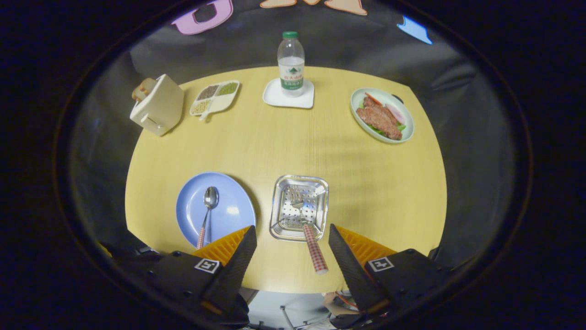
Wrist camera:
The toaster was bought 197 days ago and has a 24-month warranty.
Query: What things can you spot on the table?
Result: Toaster, bottle, several dishes, utensils, metal tray, some food
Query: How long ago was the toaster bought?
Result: 197 days ago
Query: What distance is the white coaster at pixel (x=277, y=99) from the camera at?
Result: 14.2 inches.
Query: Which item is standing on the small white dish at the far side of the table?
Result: Bottle
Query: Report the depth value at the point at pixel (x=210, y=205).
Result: 11.3 inches.
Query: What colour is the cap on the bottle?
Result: The bottle's cap is green.
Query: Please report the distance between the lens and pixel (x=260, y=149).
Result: 13.1 inches.
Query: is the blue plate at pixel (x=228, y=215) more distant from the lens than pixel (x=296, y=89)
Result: No.
